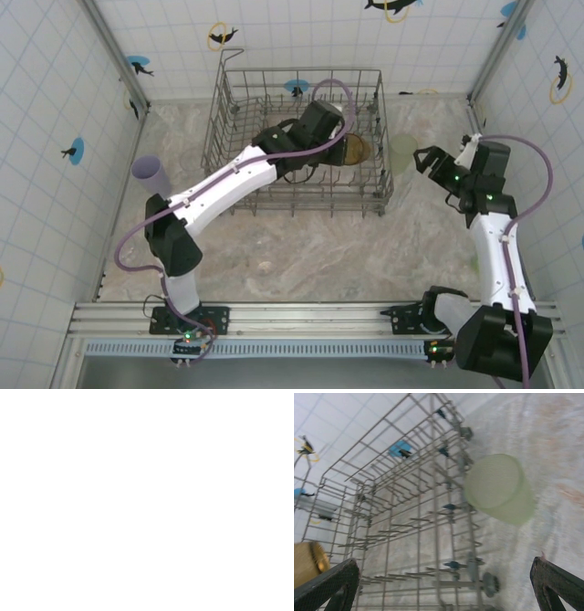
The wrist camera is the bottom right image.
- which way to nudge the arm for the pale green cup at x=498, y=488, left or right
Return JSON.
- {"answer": "right"}
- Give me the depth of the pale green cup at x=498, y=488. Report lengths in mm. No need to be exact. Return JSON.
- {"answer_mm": 216}
